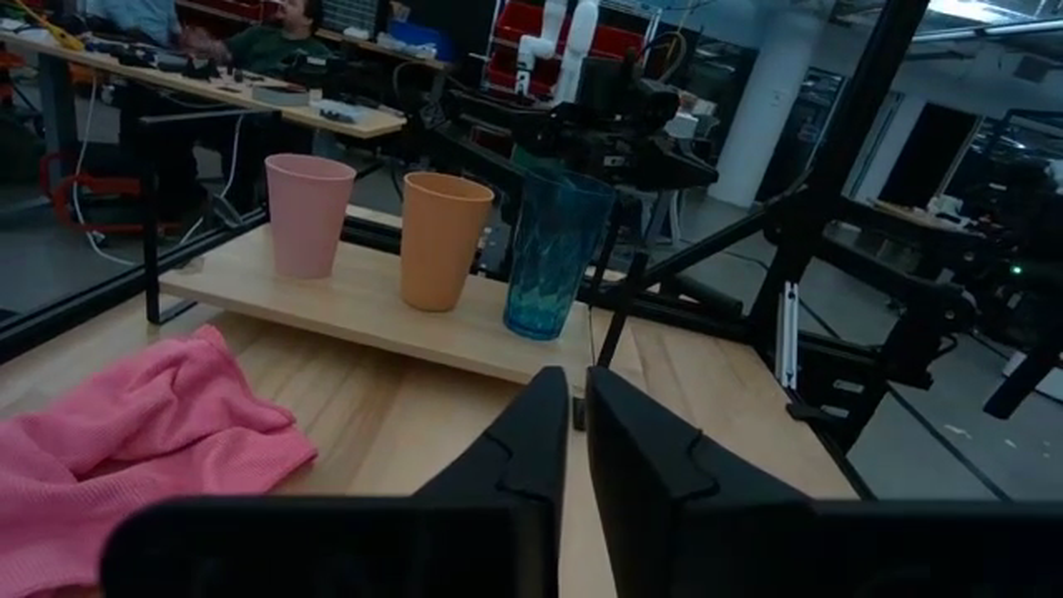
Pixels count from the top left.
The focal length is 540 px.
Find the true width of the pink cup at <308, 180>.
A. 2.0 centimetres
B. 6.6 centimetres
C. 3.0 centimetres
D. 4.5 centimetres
B
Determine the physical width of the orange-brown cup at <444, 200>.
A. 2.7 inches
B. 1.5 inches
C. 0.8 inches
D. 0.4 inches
A
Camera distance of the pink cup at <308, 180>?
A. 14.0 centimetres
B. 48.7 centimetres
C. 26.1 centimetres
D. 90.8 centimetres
B
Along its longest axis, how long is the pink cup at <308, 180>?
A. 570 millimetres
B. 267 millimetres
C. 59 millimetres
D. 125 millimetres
D
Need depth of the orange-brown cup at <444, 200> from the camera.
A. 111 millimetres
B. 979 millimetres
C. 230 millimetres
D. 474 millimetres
D
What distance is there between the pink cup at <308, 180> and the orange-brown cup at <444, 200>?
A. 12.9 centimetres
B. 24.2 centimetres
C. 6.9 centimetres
A
